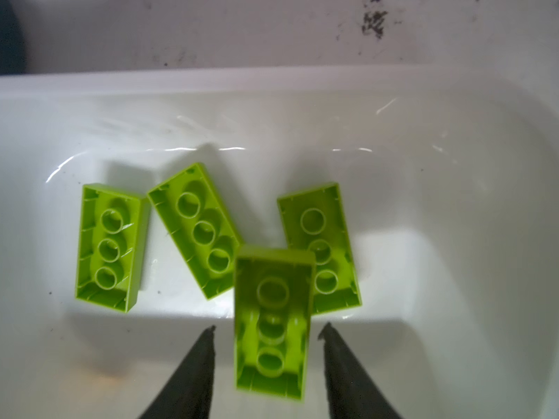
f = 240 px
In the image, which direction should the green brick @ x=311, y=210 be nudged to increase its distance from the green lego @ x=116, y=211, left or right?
right

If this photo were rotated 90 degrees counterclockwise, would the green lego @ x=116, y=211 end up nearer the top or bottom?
bottom

